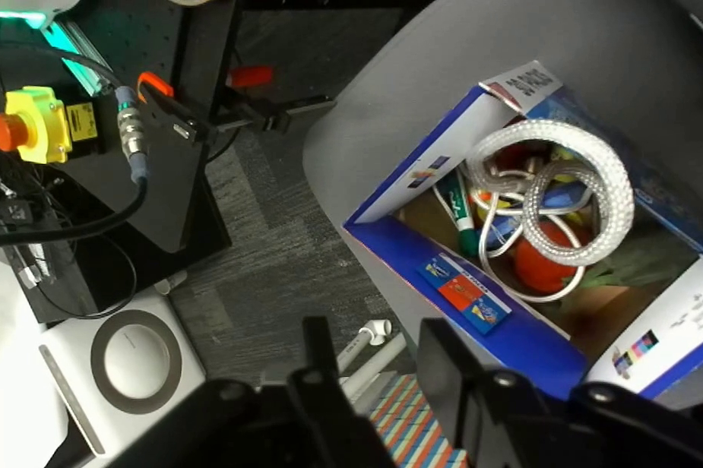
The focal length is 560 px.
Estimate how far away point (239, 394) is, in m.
0.12
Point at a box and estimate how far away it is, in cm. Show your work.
Pixel: (661, 327)
Edge pixels: (429, 134), (690, 372)
Size in pixels = sqrt((690 - 429)^2 + (372 - 134)^2) = 353 px
Real size ≈ 24.9 cm
Distance from the camera = focal length * real size / size in pixels = 560 * 24.9 / 353 = 39.5 cm
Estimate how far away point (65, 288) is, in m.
1.34
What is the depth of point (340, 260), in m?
1.45
